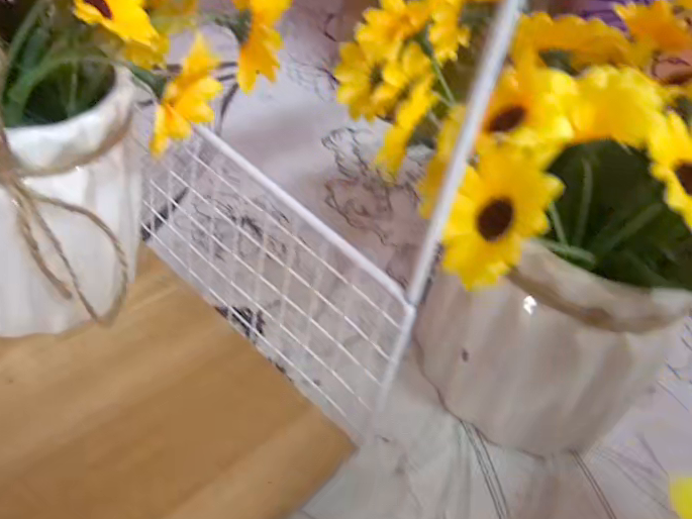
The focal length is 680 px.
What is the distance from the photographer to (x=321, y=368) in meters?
0.28

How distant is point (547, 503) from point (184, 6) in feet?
0.69

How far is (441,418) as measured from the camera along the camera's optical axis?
0.28 meters

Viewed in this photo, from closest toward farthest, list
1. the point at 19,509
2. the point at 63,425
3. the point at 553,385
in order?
the point at 19,509 → the point at 63,425 → the point at 553,385

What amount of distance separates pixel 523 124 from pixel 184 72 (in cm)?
9.8

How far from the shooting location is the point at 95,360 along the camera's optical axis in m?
0.25

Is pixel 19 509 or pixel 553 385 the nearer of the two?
pixel 19 509

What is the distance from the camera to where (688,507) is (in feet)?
0.34

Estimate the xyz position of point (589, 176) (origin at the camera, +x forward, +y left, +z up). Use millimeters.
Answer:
(231, -77, 25)

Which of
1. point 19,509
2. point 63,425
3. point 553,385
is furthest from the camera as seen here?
point 553,385

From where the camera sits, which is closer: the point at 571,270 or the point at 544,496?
the point at 571,270

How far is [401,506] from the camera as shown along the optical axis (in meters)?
0.24

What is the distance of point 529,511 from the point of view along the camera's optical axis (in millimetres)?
257

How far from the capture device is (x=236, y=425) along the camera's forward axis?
0.782 feet

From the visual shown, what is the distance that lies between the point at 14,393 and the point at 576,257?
19.9 cm

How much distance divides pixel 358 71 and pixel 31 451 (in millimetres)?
176

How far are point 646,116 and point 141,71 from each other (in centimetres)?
14.7

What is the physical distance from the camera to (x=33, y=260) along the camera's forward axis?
0.22 metres

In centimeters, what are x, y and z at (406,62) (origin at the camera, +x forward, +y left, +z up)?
(24.5, -2.0, 6.4)

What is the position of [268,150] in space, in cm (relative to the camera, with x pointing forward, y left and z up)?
(38.8, 4.7, 5.7)

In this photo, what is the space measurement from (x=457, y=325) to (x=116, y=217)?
0.14 meters

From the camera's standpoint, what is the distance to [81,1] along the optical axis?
0.18 m

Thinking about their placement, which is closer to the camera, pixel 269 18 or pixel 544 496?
pixel 269 18
